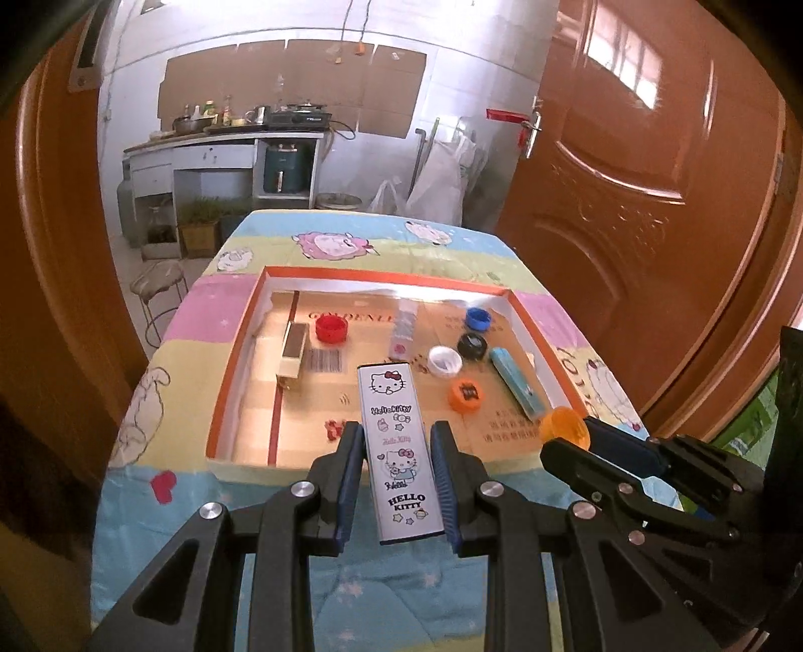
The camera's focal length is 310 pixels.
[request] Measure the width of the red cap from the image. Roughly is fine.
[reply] Something like 0.03 m.
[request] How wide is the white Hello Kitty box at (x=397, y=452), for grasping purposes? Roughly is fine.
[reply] Around 0.02 m across.
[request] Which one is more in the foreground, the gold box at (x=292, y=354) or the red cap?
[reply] The gold box is closer to the camera.
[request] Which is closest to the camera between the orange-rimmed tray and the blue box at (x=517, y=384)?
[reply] The orange-rimmed tray, I think.
